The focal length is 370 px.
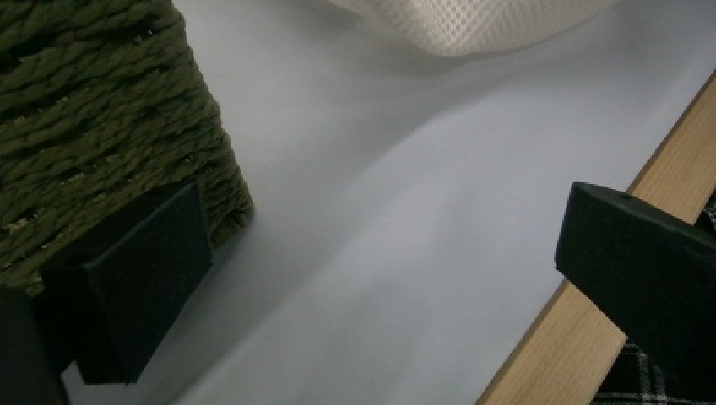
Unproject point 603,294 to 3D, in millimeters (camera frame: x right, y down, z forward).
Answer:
(52, 19, 76)

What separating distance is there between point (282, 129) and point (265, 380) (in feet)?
0.352

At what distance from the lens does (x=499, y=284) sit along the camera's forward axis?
139 millimetres

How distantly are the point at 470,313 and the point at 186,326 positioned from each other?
0.101m

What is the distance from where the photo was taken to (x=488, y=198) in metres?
0.158

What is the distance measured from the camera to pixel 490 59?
0.666 feet

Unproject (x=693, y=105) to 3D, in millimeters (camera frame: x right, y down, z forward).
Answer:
(178, -52, 194)

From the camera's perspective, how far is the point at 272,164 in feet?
0.532

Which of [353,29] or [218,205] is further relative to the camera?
[353,29]

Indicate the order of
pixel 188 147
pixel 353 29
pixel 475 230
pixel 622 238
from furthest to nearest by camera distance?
pixel 353 29 → pixel 475 230 → pixel 188 147 → pixel 622 238

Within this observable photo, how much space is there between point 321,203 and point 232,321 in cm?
5.6

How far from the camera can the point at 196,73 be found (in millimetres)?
90

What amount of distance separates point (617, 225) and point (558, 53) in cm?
17.7

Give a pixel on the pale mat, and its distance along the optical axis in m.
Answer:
[380,193], 0.157 m

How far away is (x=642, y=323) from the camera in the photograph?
6.7 centimetres

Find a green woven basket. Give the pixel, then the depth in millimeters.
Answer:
[92, 110], 78 millimeters

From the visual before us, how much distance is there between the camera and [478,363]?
0.410 feet

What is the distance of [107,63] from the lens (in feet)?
0.241

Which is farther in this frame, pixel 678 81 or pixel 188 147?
pixel 678 81
